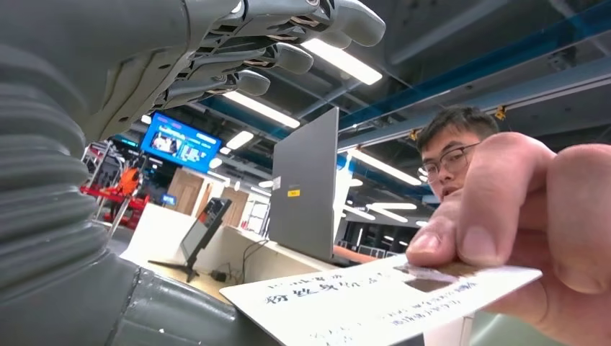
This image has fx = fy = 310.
### Find the depth of pixel <462, 324>. [centimetres]
48.5

### What is the direct line distance between pixel <462, 324> and pixel <182, 220>, in centimetres?
144.4

### What's the z-distance of pixel <182, 220> from the camera, in centimetres?
162.4

